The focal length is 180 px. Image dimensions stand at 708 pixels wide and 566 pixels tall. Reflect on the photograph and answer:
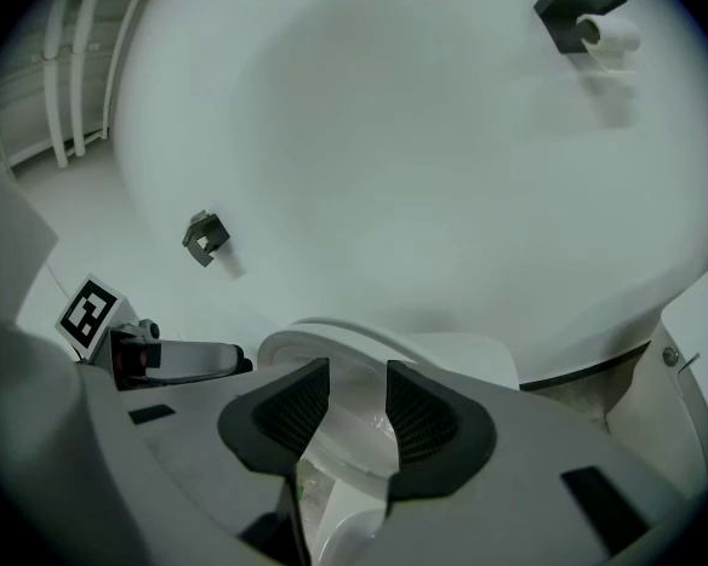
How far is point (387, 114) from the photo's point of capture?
9.49 inches

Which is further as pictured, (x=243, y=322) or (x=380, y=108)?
(x=243, y=322)

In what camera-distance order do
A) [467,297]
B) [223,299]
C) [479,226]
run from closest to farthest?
1. [479,226]
2. [467,297]
3. [223,299]

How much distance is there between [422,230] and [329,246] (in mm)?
227

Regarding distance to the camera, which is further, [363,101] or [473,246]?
[473,246]

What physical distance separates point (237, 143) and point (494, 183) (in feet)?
1.94

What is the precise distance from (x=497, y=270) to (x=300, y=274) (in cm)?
52.2

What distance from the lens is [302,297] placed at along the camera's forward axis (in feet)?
1.99

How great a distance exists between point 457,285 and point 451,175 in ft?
0.80

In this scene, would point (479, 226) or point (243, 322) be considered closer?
point (479, 226)

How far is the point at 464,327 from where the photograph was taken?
459 millimetres

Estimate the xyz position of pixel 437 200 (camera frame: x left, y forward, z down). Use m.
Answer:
(-0.156, 0.304, -0.153)

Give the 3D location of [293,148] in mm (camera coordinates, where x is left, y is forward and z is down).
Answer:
(131, 327, -288)

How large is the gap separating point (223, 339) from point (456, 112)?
180.0cm

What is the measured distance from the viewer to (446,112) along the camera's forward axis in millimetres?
208

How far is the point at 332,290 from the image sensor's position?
0.54 metres

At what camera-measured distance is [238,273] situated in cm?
67.3

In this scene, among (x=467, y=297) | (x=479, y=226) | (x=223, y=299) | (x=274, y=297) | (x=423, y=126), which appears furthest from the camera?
(x=223, y=299)

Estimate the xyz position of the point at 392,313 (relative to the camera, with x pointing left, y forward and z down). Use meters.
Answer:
(-0.108, 0.510, 0.086)

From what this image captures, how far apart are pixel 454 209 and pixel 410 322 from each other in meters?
0.33

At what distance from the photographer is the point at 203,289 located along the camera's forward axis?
91.3 cm

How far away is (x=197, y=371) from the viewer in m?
0.10

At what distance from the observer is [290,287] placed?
60.2 centimetres
